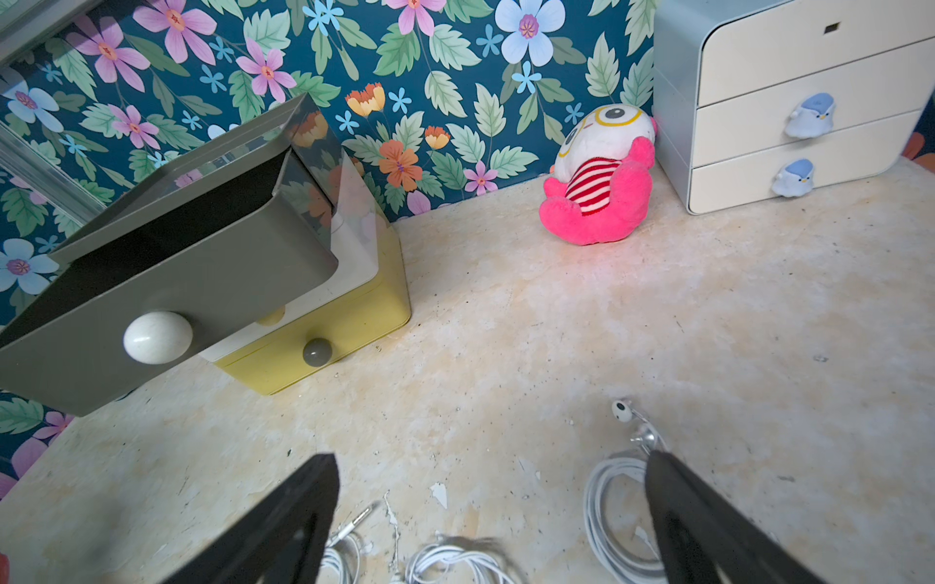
In a straight line, is the white plastic drawer at (x=855, y=153) more than 29 cm from where the gripper's fingertips are? Answer yes or no.

yes

To end up at the white plastic drawer at (x=855, y=153), does the knob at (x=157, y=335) have to move farther from the camera or closer to it?

farther

If the robot picked up the knob and carried it over to the white plastic drawer at (x=855, y=153), would it move up or down in the image?

up

Someone wants to drag the knob to the white plastic drawer at (x=855, y=153). Do they drag it right or left in the picture?

right

